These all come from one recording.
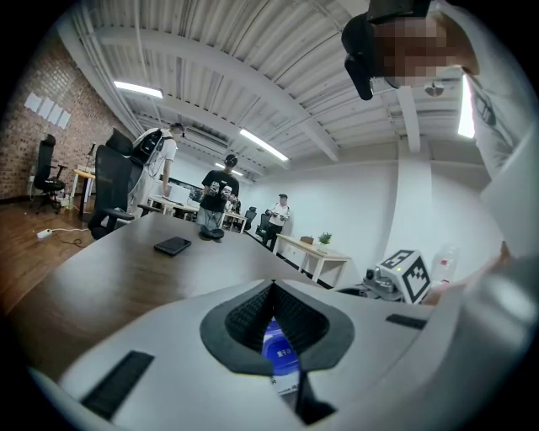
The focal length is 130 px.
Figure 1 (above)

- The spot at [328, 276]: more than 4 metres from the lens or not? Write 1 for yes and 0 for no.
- 0
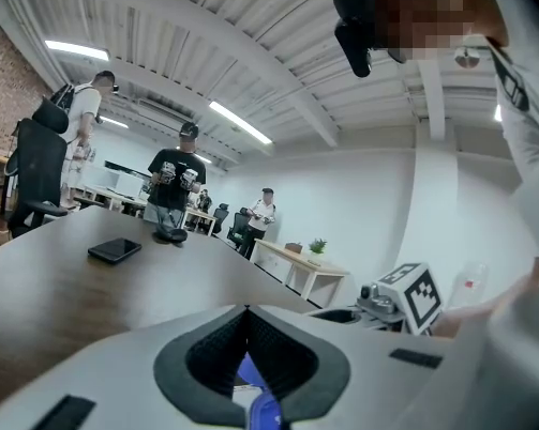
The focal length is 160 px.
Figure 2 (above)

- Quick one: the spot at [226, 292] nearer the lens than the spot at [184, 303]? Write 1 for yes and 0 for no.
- 0
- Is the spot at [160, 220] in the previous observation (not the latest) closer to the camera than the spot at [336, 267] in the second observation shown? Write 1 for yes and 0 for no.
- 1
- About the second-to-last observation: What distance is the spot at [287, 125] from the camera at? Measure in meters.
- about 2.37 metres
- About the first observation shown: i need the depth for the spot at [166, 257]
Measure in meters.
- about 0.31 metres
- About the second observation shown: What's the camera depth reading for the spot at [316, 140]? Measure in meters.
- about 3.04 metres
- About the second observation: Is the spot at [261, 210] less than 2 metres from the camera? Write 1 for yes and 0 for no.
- 0
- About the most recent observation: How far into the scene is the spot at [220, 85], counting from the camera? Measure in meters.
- about 2.30 metres
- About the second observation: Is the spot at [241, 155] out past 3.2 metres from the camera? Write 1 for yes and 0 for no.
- 1
